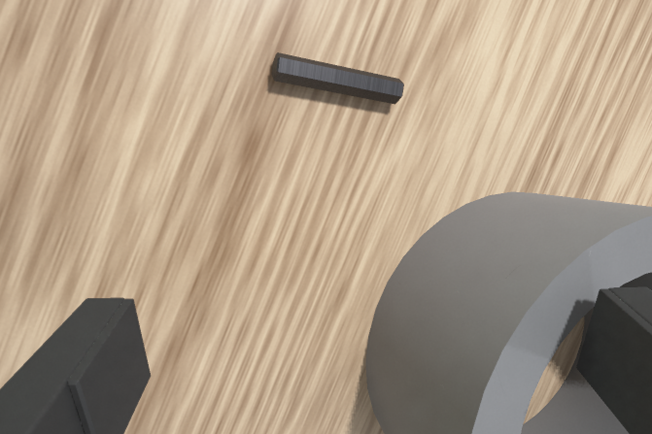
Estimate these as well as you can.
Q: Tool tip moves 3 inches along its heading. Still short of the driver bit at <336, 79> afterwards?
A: no
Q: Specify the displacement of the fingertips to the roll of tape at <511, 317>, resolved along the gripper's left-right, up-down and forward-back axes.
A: right 1.2 inches / up 0.2 inches / back 0.0 inches
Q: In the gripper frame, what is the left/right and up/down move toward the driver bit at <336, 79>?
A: left 0.2 inches / up 1.8 inches
